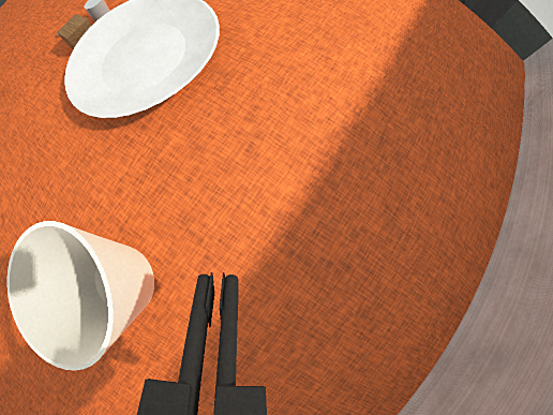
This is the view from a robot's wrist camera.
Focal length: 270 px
Input: What's the depth to the block at x=74, y=30? Answer in a sentence.
Output: The depth of the block at x=74, y=30 is 20.1 cm.
Input: Could you estimate how far the cylinder at x=96, y=8 is from the camera? Answer in a sentence.
Output: The cylinder at x=96, y=8 lies at roughly 21.7 cm from the camera.
Input: does the camera sit more than 30 cm from the cup at x=75, y=292
Output: no
Input: From this vantage point, how far off is the spot at x=408, y=353? Answer in a sentence.
Output: The depth of the spot at x=408, y=353 is 21.8 cm.
Input: So how far away from us is the plate at x=140, y=54 in this picture? Answer in a sentence.
Output: The distance between the lens and the plate at x=140, y=54 is 23.3 cm.
Input: From this vantage point, how far off is the spot at x=25, y=165? Answer in a sentence.
Output: The distance between the camera and the spot at x=25, y=165 comes out to 21.0 cm.
